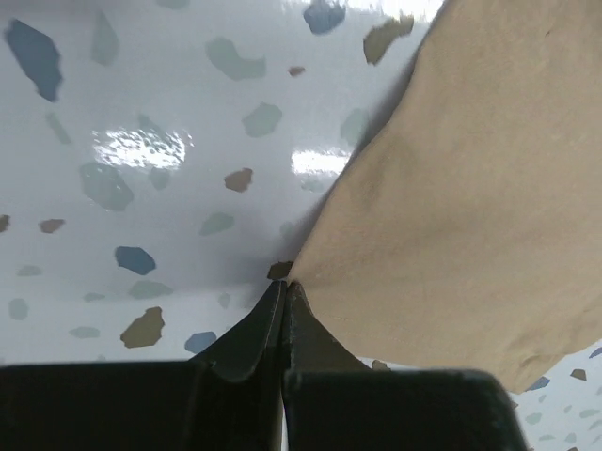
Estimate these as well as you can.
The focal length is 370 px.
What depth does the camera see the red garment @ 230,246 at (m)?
There isn't a red garment in this view.

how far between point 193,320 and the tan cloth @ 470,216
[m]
0.131 m

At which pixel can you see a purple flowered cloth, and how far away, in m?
I can't spot any purple flowered cloth.

